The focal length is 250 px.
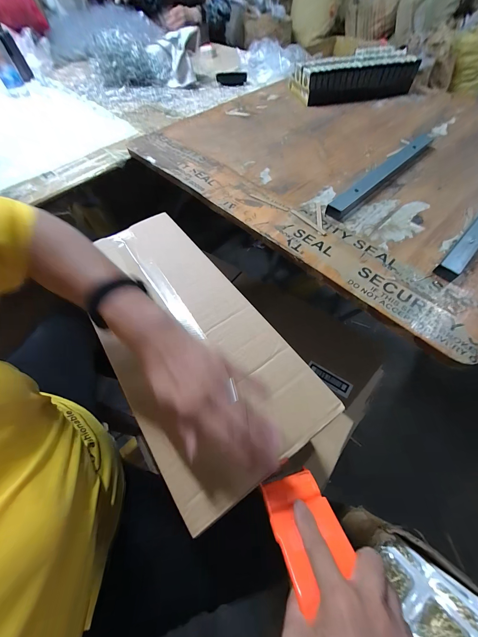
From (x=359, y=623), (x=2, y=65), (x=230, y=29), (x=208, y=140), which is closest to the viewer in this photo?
(x=359, y=623)

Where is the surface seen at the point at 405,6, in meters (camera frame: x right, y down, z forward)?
(1.113, -2.079, 1.645)

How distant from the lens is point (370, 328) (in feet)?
3.925

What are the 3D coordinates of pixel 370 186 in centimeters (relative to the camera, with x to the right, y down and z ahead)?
(26.0, -26.2, 48.9)

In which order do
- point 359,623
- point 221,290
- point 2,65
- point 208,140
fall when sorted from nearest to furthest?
point 359,623 < point 221,290 < point 208,140 < point 2,65

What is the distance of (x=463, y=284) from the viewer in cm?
38.5

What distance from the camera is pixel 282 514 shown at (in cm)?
25.0

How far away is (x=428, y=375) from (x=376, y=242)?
3.279 feet

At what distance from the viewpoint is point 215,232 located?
4.839 feet

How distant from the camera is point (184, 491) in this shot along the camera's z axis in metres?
0.268

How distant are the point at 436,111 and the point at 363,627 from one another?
3.534ft

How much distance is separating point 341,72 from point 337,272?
2.323ft

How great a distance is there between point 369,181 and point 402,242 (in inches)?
5.80

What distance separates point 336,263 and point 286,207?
0.170 m

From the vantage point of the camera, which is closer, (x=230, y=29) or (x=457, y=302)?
(x=457, y=302)

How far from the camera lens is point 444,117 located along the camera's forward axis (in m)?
0.691

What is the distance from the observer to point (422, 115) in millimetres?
702

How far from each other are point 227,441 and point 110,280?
205mm

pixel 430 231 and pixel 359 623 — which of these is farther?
pixel 430 231

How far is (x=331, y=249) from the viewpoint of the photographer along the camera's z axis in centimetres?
43.0

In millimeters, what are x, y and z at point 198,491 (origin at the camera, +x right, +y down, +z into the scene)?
(-43, 186, 266)

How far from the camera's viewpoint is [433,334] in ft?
1.121
